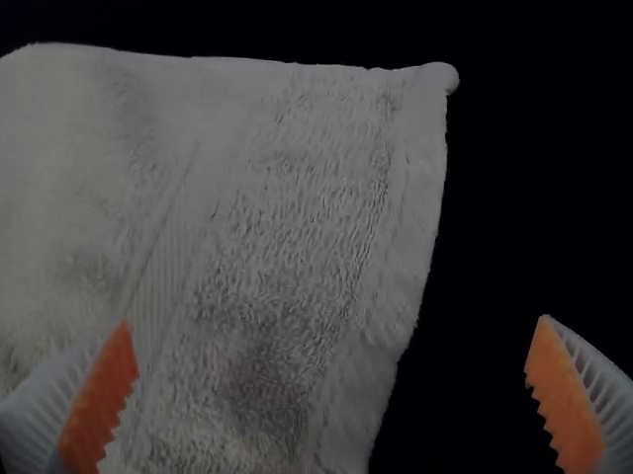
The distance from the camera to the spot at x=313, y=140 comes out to 16.3 centimeters.
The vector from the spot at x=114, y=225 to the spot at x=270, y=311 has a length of 6.2 centimeters.
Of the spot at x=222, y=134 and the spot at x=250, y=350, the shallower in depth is the spot at x=250, y=350.
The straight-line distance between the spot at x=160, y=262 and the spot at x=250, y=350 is 4.1 centimeters.
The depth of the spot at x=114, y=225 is 16.6 centimeters.
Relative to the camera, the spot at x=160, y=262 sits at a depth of 15.9 centimeters.
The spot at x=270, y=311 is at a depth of 14.7 centimeters.
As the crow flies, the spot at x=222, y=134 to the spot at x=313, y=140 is 3.2 centimeters.
